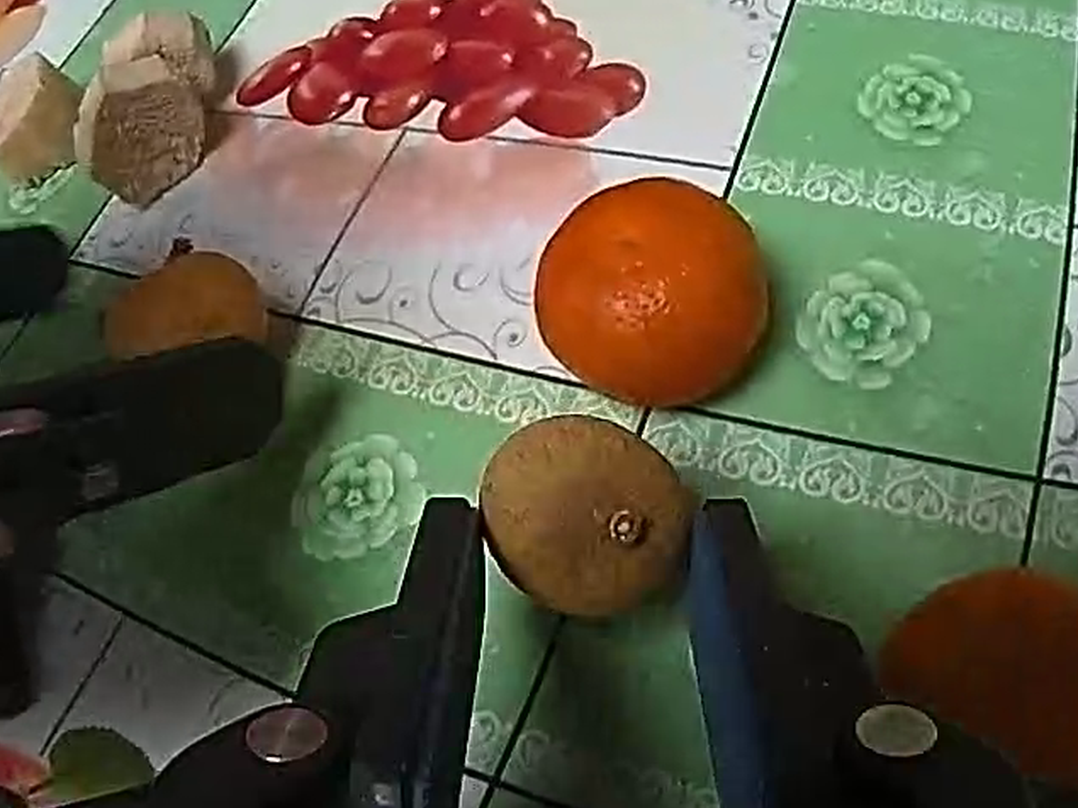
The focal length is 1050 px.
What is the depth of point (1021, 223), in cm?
16.0
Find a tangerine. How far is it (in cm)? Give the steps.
Pixel: (656, 269)
Edges: (550, 239), (758, 343)
Span in pixels = √((758 - 550)² + (343 - 239)²) = 233 px
Real span ≈ 3.3 cm
Depth = focal length · real span / span in pixels = 1050 · 3.3 / 233 = 14.9 cm
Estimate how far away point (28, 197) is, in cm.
23.3
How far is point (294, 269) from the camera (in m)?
0.193
